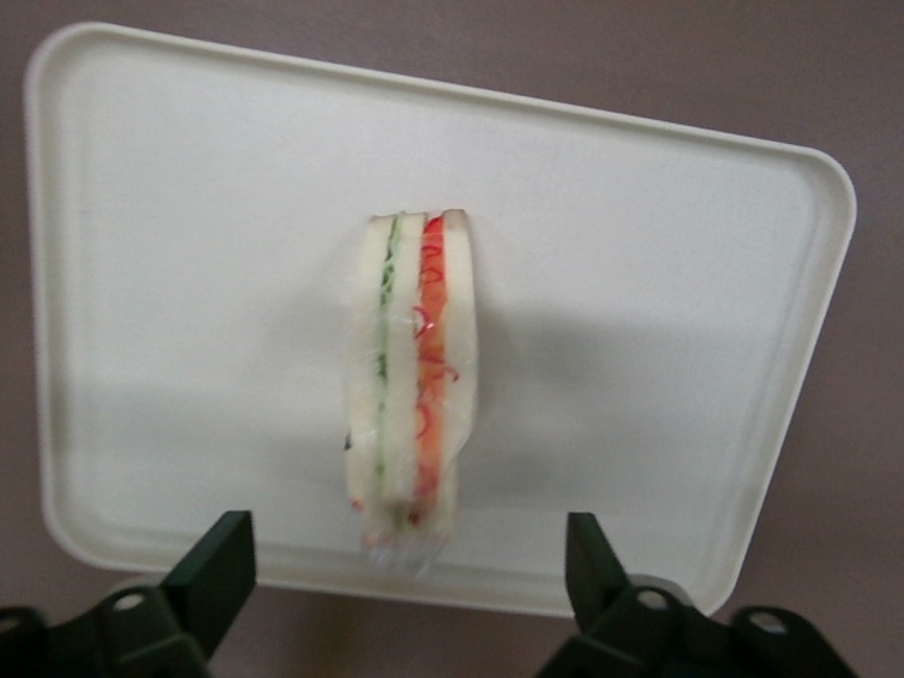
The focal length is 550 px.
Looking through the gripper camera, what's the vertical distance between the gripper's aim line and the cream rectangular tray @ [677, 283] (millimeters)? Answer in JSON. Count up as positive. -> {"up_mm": 65}
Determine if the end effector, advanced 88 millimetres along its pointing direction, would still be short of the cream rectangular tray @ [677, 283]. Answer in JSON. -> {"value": true}
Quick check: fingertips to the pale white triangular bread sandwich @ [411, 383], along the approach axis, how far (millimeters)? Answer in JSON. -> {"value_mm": 41}
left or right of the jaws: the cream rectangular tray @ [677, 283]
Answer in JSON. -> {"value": "right"}
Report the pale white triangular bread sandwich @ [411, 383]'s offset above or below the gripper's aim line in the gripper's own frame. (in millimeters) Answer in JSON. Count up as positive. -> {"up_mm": 33}
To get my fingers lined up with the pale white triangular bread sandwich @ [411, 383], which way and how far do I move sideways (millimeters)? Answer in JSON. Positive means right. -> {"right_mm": -4}
